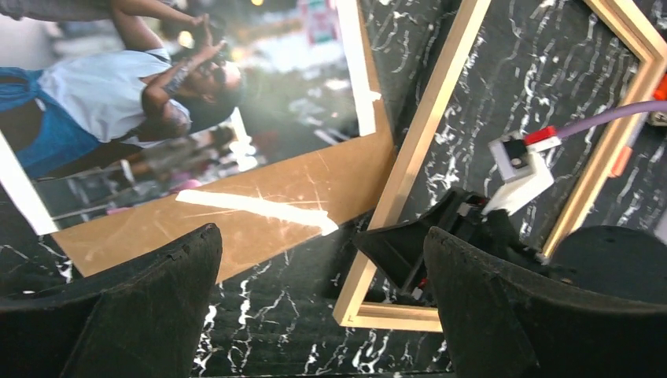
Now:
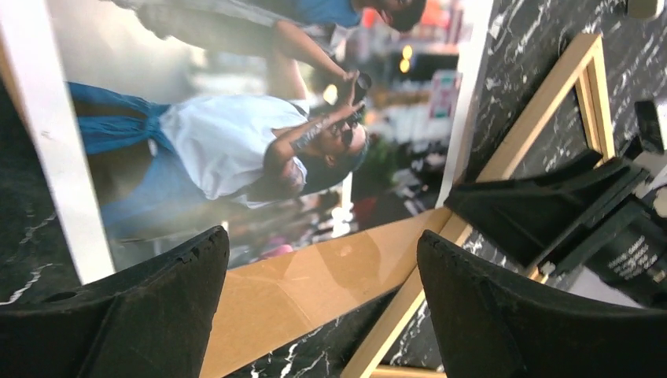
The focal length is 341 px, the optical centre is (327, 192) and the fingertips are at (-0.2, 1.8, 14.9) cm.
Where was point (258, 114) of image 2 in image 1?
[122, 67]
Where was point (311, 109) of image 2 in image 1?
[171, 56]
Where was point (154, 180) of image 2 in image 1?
[50, 130]
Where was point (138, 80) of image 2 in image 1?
[11, 54]
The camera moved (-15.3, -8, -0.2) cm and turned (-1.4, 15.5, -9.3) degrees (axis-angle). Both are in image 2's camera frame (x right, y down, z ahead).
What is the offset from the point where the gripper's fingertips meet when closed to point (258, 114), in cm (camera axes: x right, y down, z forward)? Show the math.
Match in image 1: (122, 67)
Lens distortion: small
With the camera's turn undone = (122, 67) rotated by (1.4, -15.5, 9.3) degrees = (-3, -21)
Disparity in x = -3 - 258 = -261 px
Pixels from centre = -3 - 327 = -330 px
Depth = (focal length · move right - pixels from centre · move ahead) / disparity = (341 · (-15.3) - (-330) · (-0.2)) / (-261) = (-5217.3 - 66) / (-261) = -5283.3 / (-261) = 20.2 cm
Right of the camera = (x - centre x) · depth / focal length = (258 - 327) · 20.2 / 341 = -4.1 cm
Down from the camera = (y - centre y) · depth / focal length = (114 - 192) · 20.2 / 341 = -4.6 cm
Offset = (right, down, depth) - fingertips = (-4.1, -4.6, 20.2) - (-0.2, 1.8, 14.9) = (-3.9, -6.4, 5.3) cm
Between the fingers? no
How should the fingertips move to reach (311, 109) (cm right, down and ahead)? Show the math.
Match in image 1: (171, 56)
Lens distortion: small
With the camera's turn undone = (171, 56) rotated by (1.4, -15.5, 9.3) degrees = (70, -15)
Disparity in x = 70 - 311 = -241 px
Pixels from centre = 70 - 327 = -257 px
Depth = (focal length · move right - pixels from centre · move ahead) / disparity = (341 · (-15.3) - (-257) · (-0.2)) / (-241) = (-5217.3 - 51.4) / (-241) = -5268.7 / (-241) = 21.9 cm
Right of the camera = (x - centre x) · depth / focal length = (311 - 327) · 21.9 / 341 = -1.0 cm
Down from the camera = (y - centre y) · depth / focal length = (109 - 192) · 21.9 / 341 = -5.3 cm
Offset = (right, down, depth) - fingertips = (-1.0, -5.3, 21.9) - (-0.2, 1.8, 14.9) = (-0.8, -7.1, 7.0) cm
Between the fingers? no
